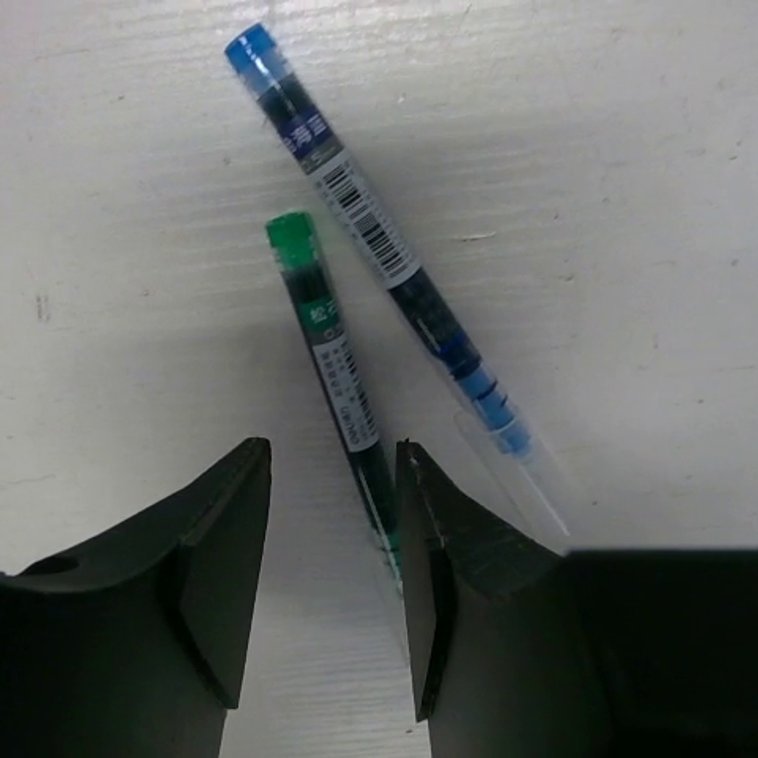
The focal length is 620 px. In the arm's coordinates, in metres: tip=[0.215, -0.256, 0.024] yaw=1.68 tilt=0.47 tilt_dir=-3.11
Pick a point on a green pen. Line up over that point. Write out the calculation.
Green pen: pixel (289, 232)
Where the gripper would land: (330, 434)
Gap right in the image ≈ -0.008 m
Gap up in the image ≈ 0.051 m
Image right, in the arm's axes = (cos(yaw), sin(yaw)) = (cos(1.68), sin(1.68)) = (-0.109, 0.994)
Image up, in the arm's axes = (-sin(yaw), cos(yaw)) = (-0.994, -0.109)
Move = gap right * image right + gap up * image up = -0.008 * (-0.109, 0.994) + 0.051 * (-0.994, -0.109) = (-0.050, -0.014) m
Goal = tip + move = (0.215, -0.256) + (-0.050, -0.014) = (0.165, -0.270) m
Distance to move = sqrt((-0.050)^2 + (-0.014)^2) = 0.052 m
Lined up already (within 0.02 m)? 0.052 >= 0.02, so no
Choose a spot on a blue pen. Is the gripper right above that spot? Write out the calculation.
Blue pen: pixel (258, 62)
Where the gripper would land: (330, 434)
Gap right in the image ≈ -0.013 m
Gap up in the image ≈ 0.085 m
Image right, in the arm's axes = (cos(yaw), sin(yaw)) = (cos(1.68), sin(1.68)) = (-0.109, 0.994)
Image up, in the arm's axes = (-sin(yaw), cos(yaw)) = (-0.994, -0.109)
Move = gap right * image right + gap up * image up = -0.013 * (-0.109, 0.994) + 0.085 * (-0.994, -0.109) = (-0.083, -0.022) m
Goal = tip + move = (0.215, -0.256) + (-0.083, -0.022) = (0.132, -0.278) m
Distance to move = sqrt((-0.083)^2 + (-0.022)^2) = 0.086 m
Lined up (within 0.02 m)? 0.086 >= 0.02, so no
